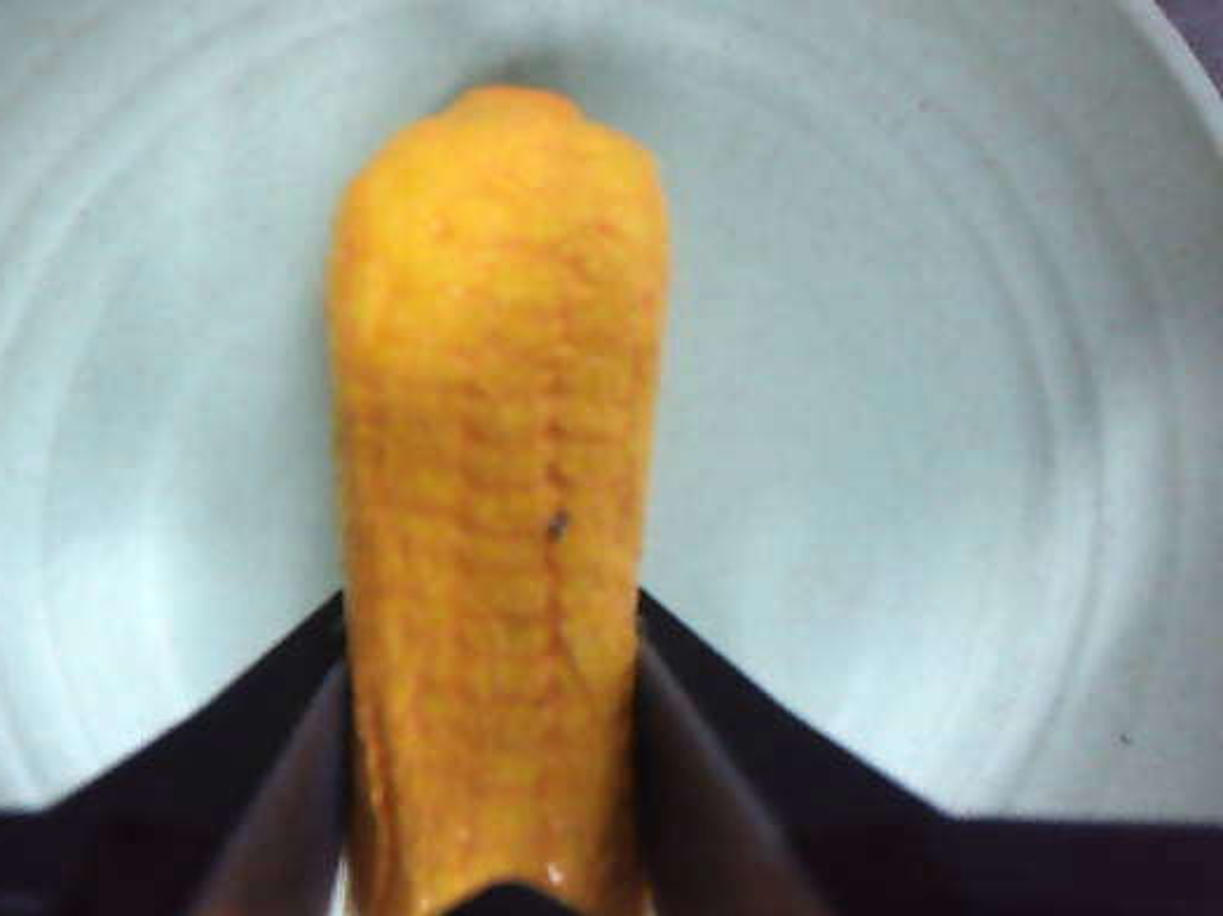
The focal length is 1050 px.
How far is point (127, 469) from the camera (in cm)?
14.6
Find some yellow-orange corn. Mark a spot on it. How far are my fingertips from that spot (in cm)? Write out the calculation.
Where the fingertips would meet: pixel (491, 613), depth ≈ 13.4 cm
Yellow-orange corn: pixel (497, 282), depth ≈ 10.5 cm
Forward = object depth − fingertip depth = 10.5 − 13.4 = -2.9 cm
Right of the fingertips ≈ 0.1 cm
Down from the fingertips ≈ -3.9 cm
Total distance = √(forward² + right² + down²) = √((-2.9)² + 0.1² + (-3.9)²) = 4.9 cm
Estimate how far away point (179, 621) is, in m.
0.151
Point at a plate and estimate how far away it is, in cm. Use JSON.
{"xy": [33, 458], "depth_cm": 14.2}
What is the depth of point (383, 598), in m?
0.104
